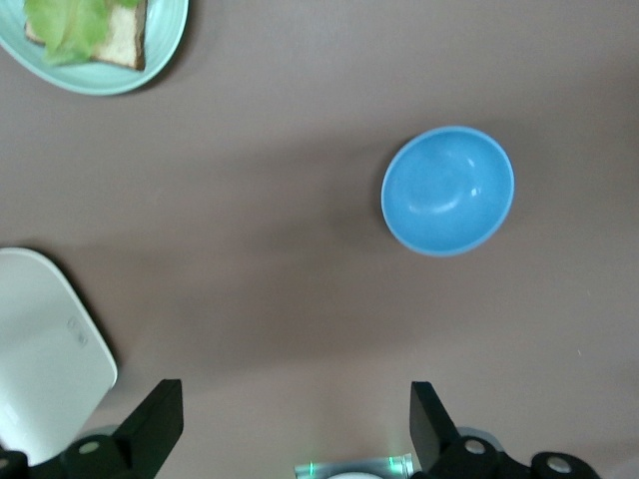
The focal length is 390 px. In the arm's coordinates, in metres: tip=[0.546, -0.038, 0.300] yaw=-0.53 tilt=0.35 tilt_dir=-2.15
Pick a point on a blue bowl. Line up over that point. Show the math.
Blue bowl: pixel (449, 182)
Going straight down, the gripper lands at: (317, 184)
Error right in the image ≈ 0.146 m
Error up in the image ≈ 0.004 m
Image right, in the arm's axes = (cos(yaw), sin(yaw)) = (cos(-0.53), sin(-0.53)) = (0.863, -0.506)
Image up, in the arm's axes = (-sin(yaw), cos(yaw)) = (0.506, 0.863)
Move = error right × image right + error up × image up = 0.146 × (0.863, -0.506) + 0.004 × (0.506, 0.863) = (0.128, -0.070) m
New position = tip + move = (0.546, -0.038) + (0.128, -0.070) = (0.674, -0.108) m
Distance to move = √(0.128² + (-0.070)²) = 0.146 m
Lined up already (within 0.02 m)? 0.146 ≥ 0.02, so no
